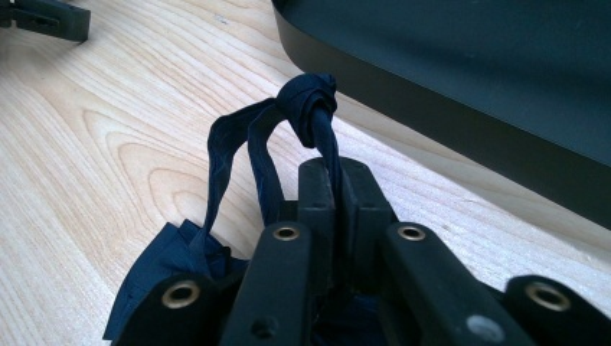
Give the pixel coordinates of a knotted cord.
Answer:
(310, 101)

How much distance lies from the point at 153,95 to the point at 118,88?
2.9 cm

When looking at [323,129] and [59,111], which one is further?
[59,111]

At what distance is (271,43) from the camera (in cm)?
19.9

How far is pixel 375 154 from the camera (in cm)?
14.6

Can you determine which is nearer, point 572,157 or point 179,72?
point 572,157

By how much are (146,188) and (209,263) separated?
6.9 centimetres

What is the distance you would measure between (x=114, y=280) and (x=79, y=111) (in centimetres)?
11.8

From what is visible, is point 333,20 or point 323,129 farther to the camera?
point 333,20

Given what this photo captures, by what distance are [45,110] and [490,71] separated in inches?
10.37

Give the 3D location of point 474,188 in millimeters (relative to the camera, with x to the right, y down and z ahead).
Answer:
(72, 6, 131)

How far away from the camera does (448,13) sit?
0.186 metres

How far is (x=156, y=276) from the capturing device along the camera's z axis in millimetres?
113

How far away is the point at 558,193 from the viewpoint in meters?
0.118

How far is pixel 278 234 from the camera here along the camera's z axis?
7.5 centimetres

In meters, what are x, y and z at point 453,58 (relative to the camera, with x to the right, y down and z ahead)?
(0.080, -0.062, 0.167)

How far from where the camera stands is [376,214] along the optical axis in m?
0.079

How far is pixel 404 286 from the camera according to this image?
61 mm
